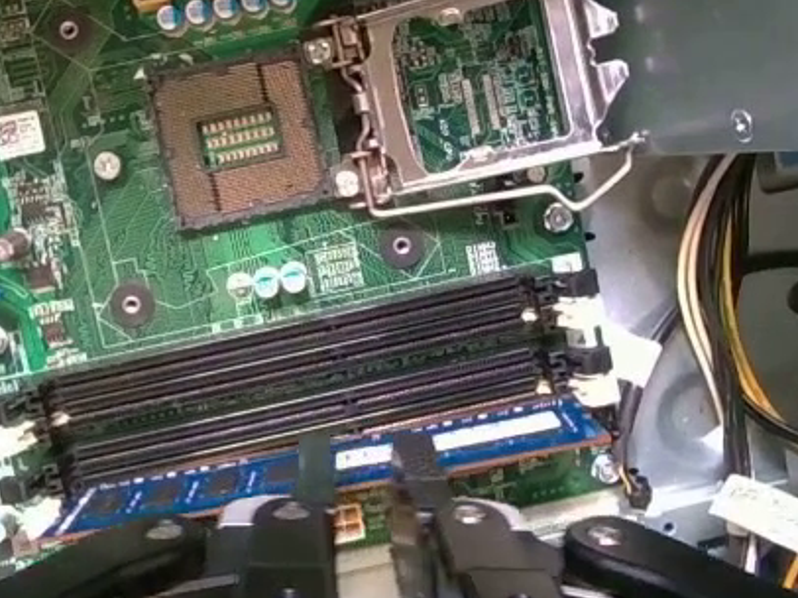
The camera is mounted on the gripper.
> A horizontal line sweeps up the photo from the bottom edge. Which of the ram at pixel 494,433 or the CPU socket at pixel 240,136 does it touch first? Answer in JSON.
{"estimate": "the ram"}
> Nudging the CPU socket at pixel 240,136 so it sits nearer the image's vertical centre line means moving it which way, right or left? Answer in JSON.
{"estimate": "right"}
> If x were measured leftward from the right edge, which of the CPU socket at pixel 240,136 and the image centre would have the higher x, the object or the centre? Answer in JSON.
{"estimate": "the object"}
